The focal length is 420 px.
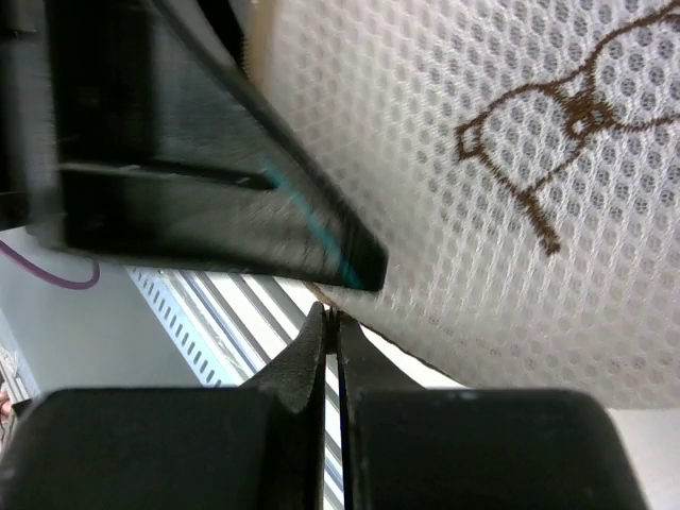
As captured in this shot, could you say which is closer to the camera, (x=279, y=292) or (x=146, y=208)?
(x=146, y=208)

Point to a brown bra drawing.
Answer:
(554, 138)

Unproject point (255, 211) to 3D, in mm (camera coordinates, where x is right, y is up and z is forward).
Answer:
(-19, 10, 96)

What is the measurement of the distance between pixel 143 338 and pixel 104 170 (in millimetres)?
380

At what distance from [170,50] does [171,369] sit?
0.38 m

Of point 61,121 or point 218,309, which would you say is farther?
point 218,309

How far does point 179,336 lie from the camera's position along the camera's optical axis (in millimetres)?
392

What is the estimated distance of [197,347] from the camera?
377mm

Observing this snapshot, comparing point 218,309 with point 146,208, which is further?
point 218,309

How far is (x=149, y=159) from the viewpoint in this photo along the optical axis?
97mm

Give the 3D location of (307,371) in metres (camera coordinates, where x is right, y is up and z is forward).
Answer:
(-0.006, -0.024, 0.087)

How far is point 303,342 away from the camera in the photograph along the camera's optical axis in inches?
4.15

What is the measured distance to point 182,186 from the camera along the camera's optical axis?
0.320ft

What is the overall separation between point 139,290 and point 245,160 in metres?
0.38

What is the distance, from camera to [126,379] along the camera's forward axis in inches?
17.97

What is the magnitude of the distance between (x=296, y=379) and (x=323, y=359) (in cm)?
1.3

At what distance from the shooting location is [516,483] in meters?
0.03

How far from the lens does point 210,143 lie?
3.67 inches
